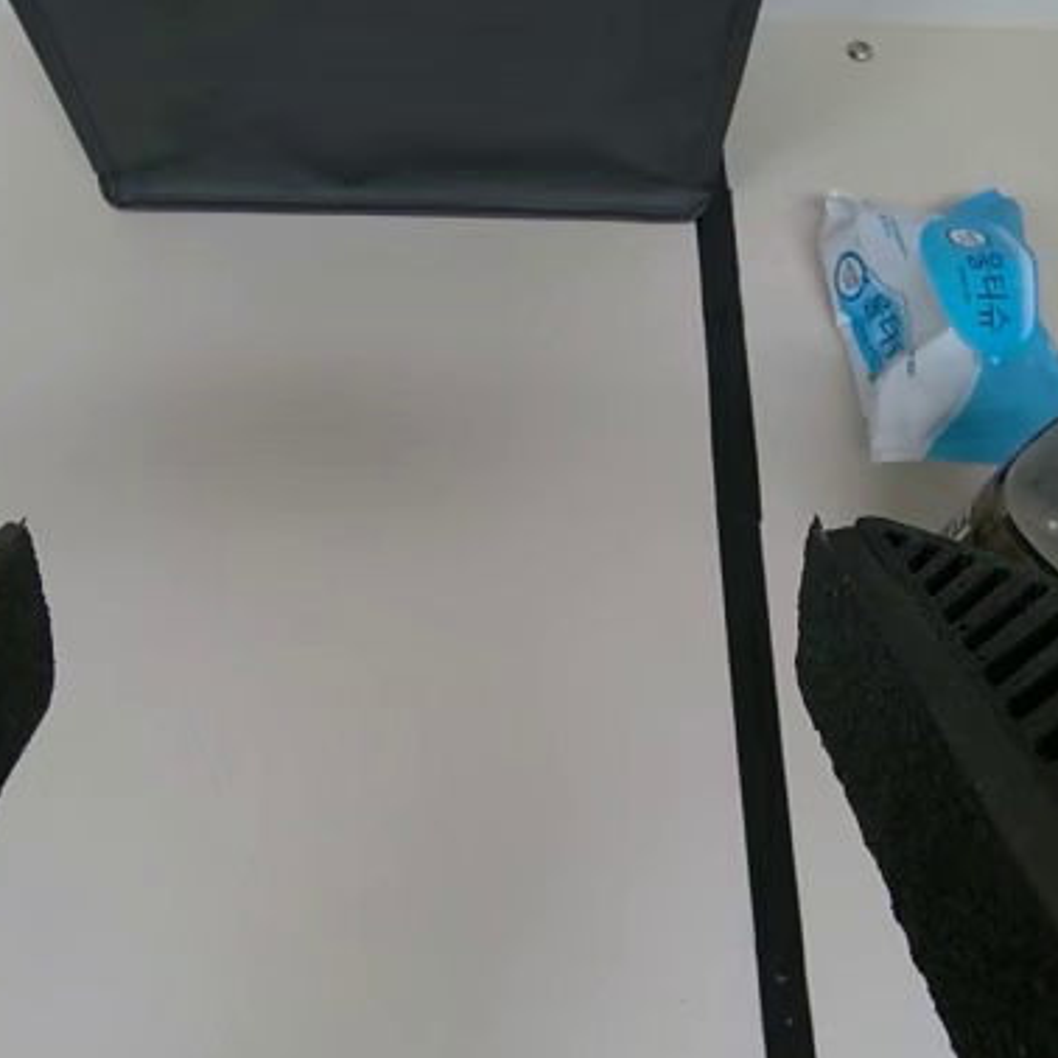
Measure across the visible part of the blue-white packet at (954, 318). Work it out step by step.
Real size: about 7.9 cm
Endpoints: (846, 346), (1036, 297)
Apparent size = sqrt((1036 - 846)^2 + (346 - 297)^2) = 196 px
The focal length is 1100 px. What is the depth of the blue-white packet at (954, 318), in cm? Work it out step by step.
Depth = focal length * real size / apparent size = 1100 * 7.9 / 196 = 44.3 cm
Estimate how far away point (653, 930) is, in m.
0.404
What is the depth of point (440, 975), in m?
0.397
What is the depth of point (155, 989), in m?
0.393
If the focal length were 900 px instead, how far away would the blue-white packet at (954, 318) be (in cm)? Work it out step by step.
Depth = focal length * real size / apparent size = 900 * 7.9 / 196 = 36.3 cm
